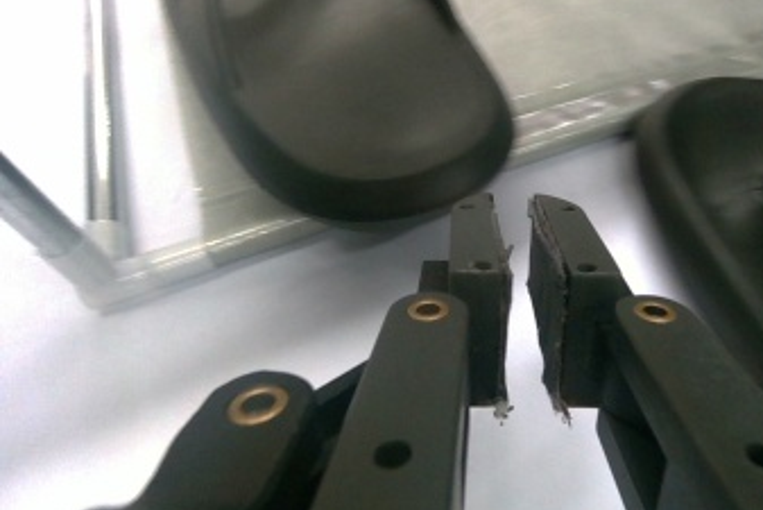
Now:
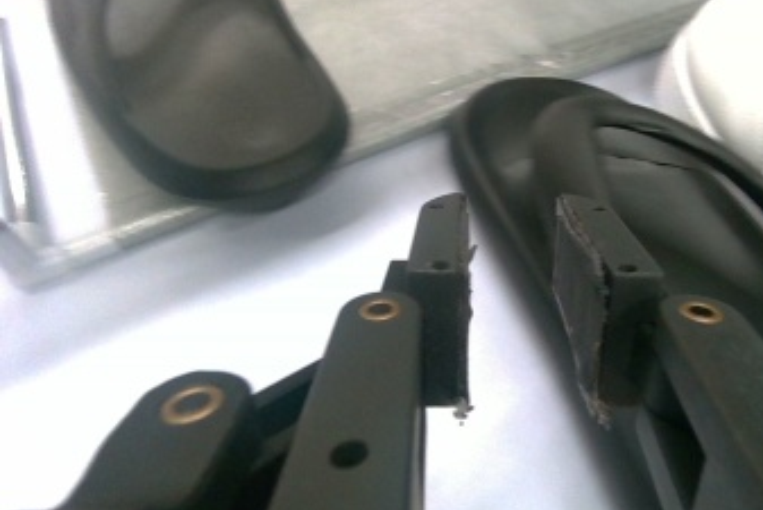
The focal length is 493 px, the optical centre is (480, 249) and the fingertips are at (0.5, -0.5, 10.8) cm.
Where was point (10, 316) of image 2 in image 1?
[79, 342]
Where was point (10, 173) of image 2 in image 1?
[96, 154]
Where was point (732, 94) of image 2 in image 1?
out of view
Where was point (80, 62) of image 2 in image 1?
[186, 20]
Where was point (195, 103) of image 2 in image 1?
[319, 80]
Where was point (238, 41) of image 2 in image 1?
[372, 4]
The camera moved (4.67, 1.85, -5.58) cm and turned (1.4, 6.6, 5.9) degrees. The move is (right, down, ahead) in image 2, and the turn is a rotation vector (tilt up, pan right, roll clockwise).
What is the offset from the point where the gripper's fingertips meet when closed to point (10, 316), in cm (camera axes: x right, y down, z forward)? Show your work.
Same point in image 1: (79, 342)
Lens distortion: small
Corrected for the turn = (79, 342) rotated by (-1.4, -6.6, -5.9) degrees = (-14, 414)
Disparity in y = 414 - 316 = 98 px
Pixels from centre = 414 - 249 = 165 px
Depth = (focal length * move down - pixels from centre * move ahead) / disparity = (493 * 1.85 - 165 * (-5.58)) / 98 = (912.05 - (-920.7)) / 98 = 1832.75 / 98 = 18.7 cm
Right of the camera ~ -18.0 cm
Down from the camera ~ 2.5 cm
Offset = (right, down, depth) - fingertips = (-18.0, 2.5, 18.7) - (0.5, -0.5, 10.8) = (-18.5, 3.0, 7.9) cm
Is that point where the fingertips would close? no
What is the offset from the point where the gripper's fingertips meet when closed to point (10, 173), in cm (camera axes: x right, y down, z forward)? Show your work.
Same point in image 1: (96, 154)
Lens distortion: small
Corrected for the turn = (96, 154) rotated by (-1.4, -6.6, -5.9) degrees = (-11, 204)
Disparity in y = 204 - 173 = 31 px
Pixels from centre = 204 - 249 = -45 px
Depth = (focal length * move down - pixels from centre * move ahead) / disparity = (493 * 1.85 - (-45) * (-5.58)) / 31 = (912.05 - 251.1) / 31 = 660.95 / 31 = 21.3 cm
Right of the camera ~ -20.5 cm
Down from the camera ~ -3.3 cm
Offset = (right, down, depth) - fingertips = (-20.5, -3.3, 21.3) - (0.5, -0.5, 10.8) = (-21.0, -2.8, 10.5) cm
Is that point where the fingertips would close? no
